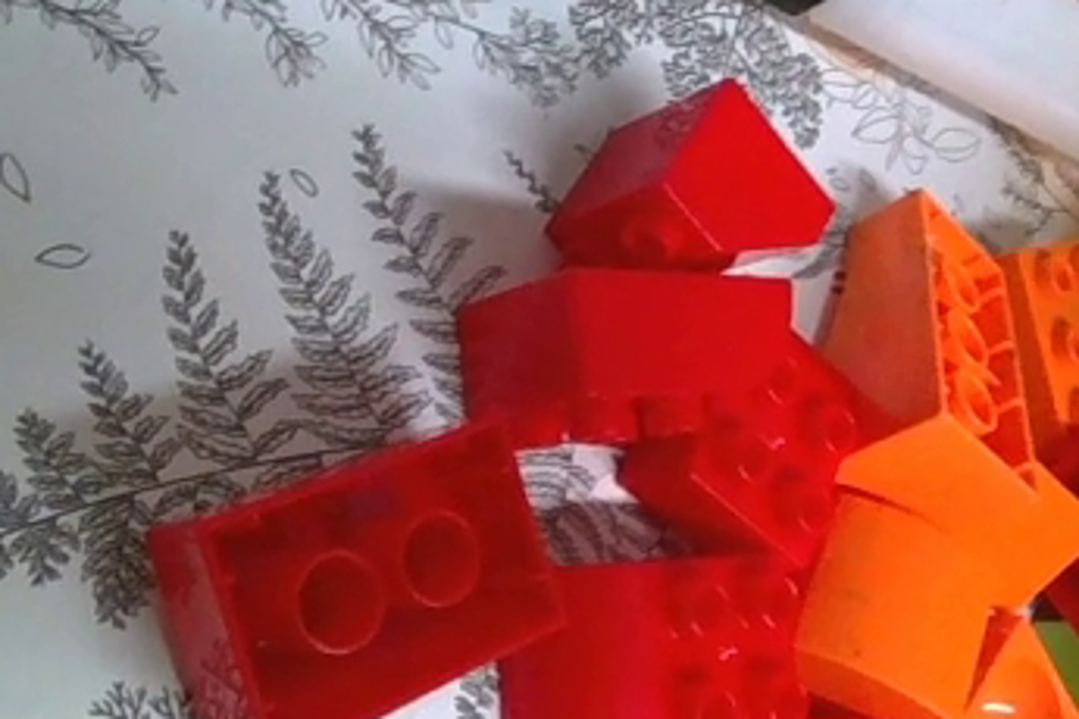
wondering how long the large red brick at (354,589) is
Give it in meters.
0.051

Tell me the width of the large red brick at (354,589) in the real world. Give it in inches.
1.2

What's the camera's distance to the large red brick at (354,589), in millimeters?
158

